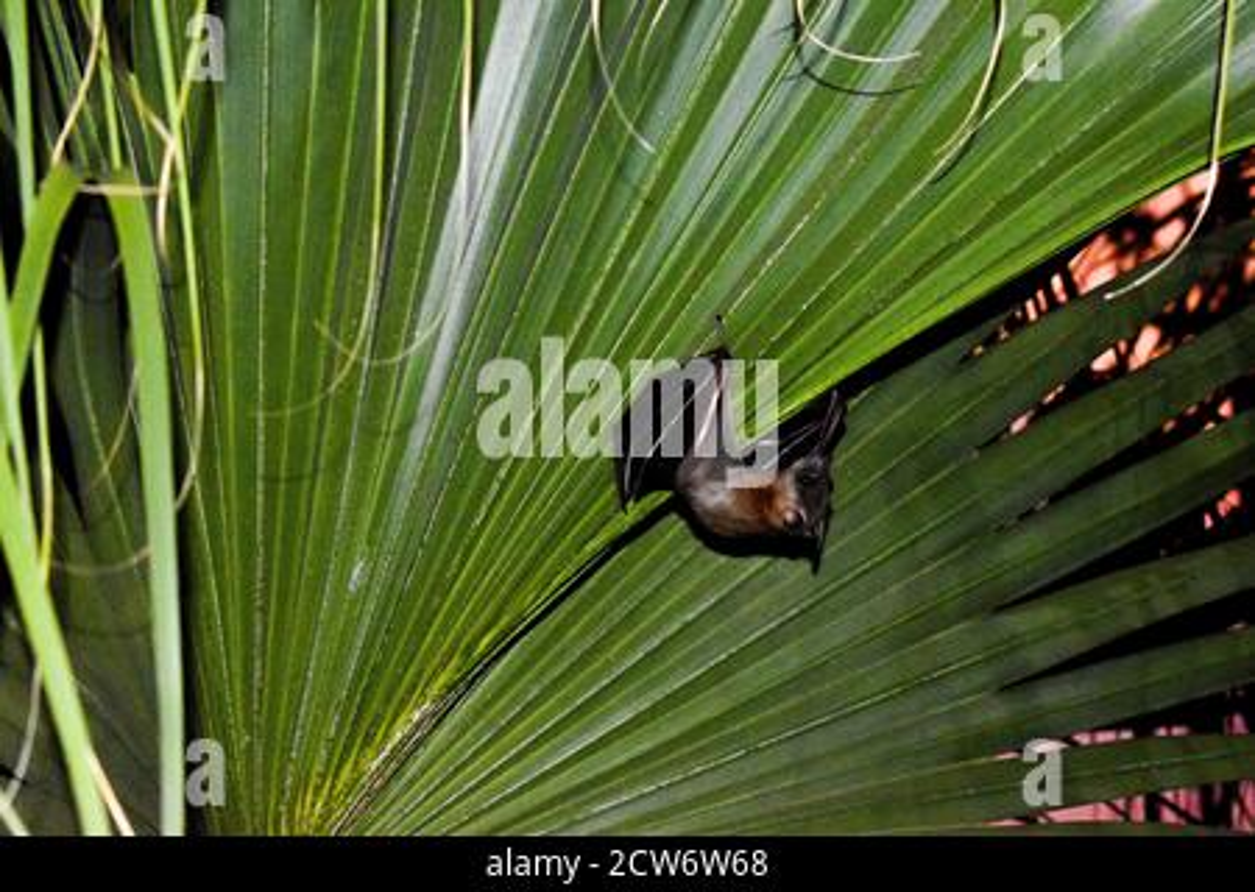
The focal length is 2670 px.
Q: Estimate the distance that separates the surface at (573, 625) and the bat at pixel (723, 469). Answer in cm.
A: Approximately 9.9 cm
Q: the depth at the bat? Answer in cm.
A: Approximately 114.7 cm
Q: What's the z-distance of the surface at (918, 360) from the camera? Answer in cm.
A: Approximately 118.4 cm
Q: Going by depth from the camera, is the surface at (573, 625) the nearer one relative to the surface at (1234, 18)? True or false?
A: False
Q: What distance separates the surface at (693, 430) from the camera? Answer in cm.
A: Approximately 113.4 cm
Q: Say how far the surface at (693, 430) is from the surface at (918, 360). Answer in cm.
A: Approximately 11.7 cm
